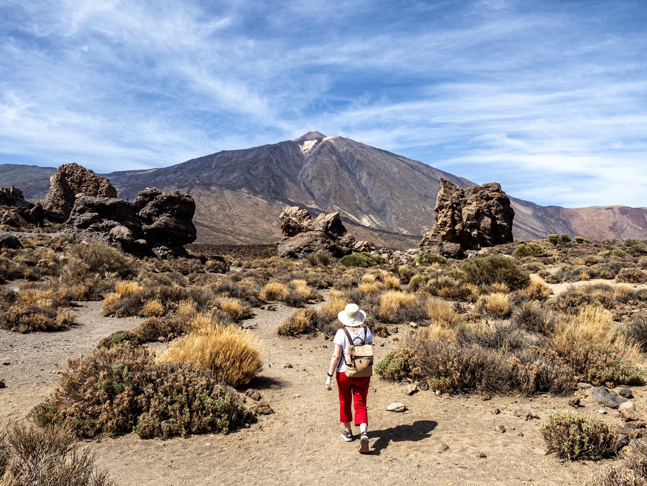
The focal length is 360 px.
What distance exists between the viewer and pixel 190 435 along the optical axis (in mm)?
4069

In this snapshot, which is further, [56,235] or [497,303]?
[56,235]

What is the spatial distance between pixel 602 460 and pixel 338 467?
7.48 feet

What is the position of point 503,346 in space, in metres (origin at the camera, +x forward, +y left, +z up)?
(5.87, -2.92, -1.67)

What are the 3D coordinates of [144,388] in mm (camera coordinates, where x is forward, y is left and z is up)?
(4318, 2119, -1726)

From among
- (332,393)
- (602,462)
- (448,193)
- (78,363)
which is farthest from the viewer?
(448,193)

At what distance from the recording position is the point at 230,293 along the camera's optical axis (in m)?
12.9

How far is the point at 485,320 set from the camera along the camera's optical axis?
8.70 meters

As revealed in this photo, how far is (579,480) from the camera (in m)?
2.87

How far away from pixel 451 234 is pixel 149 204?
86.7ft

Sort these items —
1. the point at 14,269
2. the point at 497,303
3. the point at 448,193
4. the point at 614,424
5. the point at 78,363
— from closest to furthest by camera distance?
1. the point at 614,424
2. the point at 78,363
3. the point at 497,303
4. the point at 14,269
5. the point at 448,193

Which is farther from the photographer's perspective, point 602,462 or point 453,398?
point 453,398

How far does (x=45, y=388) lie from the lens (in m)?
5.33

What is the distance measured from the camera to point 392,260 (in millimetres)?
31563

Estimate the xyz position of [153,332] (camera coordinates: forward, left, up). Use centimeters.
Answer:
(795, 370, -195)

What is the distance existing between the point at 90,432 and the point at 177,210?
25.3m

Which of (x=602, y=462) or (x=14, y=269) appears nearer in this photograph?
(x=602, y=462)

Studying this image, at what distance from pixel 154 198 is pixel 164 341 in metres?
22.6

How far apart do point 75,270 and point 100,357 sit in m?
12.3

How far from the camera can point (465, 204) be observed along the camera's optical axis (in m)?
38.4

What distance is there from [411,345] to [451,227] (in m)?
30.9

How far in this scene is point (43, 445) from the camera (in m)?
2.65

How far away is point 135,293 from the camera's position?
1110cm
